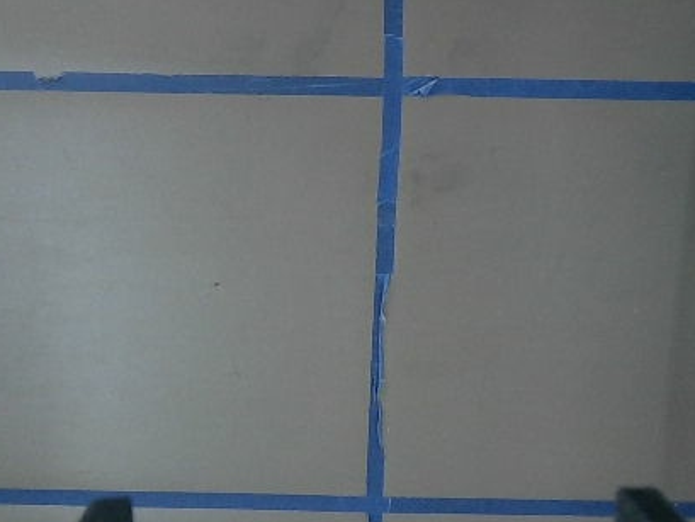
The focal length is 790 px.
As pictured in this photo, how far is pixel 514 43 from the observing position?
16.25 inches

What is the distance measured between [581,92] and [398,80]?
98 millimetres

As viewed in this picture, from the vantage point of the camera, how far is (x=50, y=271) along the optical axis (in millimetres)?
433

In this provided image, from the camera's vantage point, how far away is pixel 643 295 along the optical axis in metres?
0.45

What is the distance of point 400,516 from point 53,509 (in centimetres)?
20.5

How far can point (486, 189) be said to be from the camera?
0.43 metres

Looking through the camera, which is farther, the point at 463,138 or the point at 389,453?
the point at 389,453

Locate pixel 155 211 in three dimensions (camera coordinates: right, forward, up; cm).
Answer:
(-10.6, 42.7, 2.7)

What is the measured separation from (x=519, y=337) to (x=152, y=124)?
0.23 metres

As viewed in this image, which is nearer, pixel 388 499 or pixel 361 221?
pixel 361 221

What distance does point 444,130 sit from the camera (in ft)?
1.38

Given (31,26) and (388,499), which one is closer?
(31,26)

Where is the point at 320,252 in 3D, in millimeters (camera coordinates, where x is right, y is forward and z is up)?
(-15, 435, 5)

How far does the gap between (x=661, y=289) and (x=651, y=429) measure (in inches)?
3.26

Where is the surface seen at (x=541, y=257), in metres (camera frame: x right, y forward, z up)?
(0.107, 0.439, 0.002)

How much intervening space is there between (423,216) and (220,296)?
0.12 metres

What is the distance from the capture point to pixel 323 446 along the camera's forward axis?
1.514 ft

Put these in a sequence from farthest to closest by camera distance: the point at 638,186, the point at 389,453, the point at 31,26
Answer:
the point at 389,453 → the point at 638,186 → the point at 31,26

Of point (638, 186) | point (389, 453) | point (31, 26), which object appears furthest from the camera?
point (389, 453)

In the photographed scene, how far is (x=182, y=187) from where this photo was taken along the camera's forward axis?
425 millimetres

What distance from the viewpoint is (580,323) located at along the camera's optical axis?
449 mm

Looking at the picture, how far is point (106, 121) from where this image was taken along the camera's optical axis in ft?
1.36

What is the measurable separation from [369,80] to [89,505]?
296mm
